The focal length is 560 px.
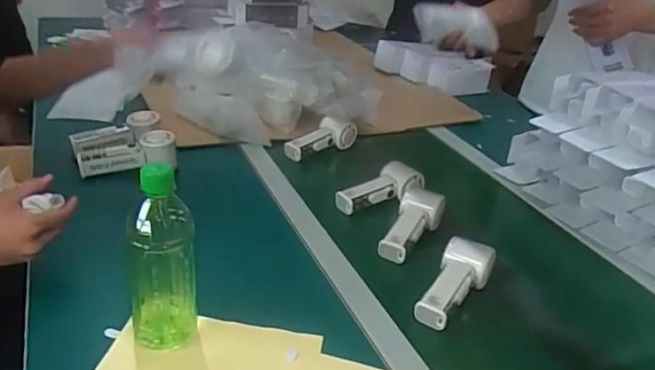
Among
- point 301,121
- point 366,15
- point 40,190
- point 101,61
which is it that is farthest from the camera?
point 366,15

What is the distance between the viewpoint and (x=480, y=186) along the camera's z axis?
4.503 ft

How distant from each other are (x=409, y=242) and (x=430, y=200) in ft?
0.301

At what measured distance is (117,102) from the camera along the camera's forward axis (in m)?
0.953

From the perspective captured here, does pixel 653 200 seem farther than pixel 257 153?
No

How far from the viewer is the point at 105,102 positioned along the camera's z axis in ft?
3.231

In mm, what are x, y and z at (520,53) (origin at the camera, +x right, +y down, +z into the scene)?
(884, -600, 2539)

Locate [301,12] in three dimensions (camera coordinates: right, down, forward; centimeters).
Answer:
(-7.4, -49.6, 160.3)

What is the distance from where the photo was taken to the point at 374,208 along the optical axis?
94.0 centimetres

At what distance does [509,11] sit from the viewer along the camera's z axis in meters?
1.319

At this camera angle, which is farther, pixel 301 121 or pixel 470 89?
pixel 470 89

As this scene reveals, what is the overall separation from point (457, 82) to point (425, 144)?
30.6 cm

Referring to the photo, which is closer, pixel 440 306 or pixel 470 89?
pixel 440 306

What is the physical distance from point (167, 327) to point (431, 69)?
3.557 ft

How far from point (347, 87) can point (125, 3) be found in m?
0.794

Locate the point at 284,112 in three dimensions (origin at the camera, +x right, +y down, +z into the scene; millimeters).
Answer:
(-89, -150, 1145)

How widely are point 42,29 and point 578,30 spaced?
55.91 inches

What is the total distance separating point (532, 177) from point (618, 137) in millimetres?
202

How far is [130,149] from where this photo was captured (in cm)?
91.2

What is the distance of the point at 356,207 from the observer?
2.918 feet

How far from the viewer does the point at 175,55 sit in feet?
2.640

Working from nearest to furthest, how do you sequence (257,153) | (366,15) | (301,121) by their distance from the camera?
(257,153) < (301,121) < (366,15)

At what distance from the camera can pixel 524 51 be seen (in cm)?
252.0
